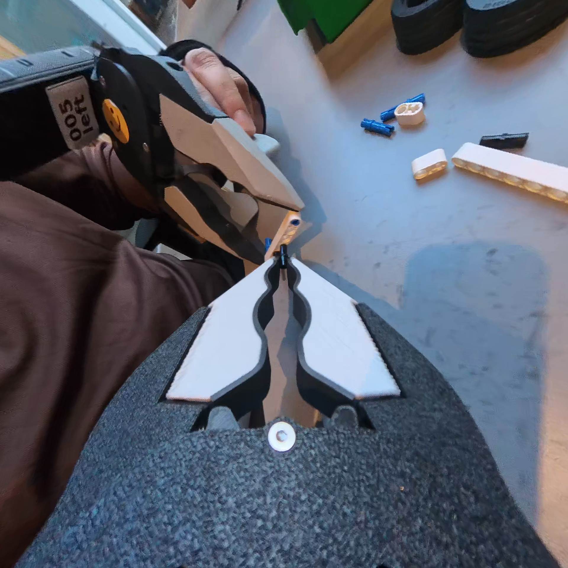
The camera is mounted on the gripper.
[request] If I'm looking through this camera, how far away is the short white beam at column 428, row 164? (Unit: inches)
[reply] 4.7 inches
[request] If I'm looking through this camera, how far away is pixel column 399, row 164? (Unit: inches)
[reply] 5.4 inches
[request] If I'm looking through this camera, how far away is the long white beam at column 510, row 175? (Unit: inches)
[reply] 3.9 inches
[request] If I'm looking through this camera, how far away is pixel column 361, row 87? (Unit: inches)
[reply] 6.8 inches
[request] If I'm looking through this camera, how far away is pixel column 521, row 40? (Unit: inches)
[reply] 4.3 inches
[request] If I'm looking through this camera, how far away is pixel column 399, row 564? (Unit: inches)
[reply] 1.4 inches
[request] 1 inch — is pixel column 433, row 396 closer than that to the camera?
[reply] no
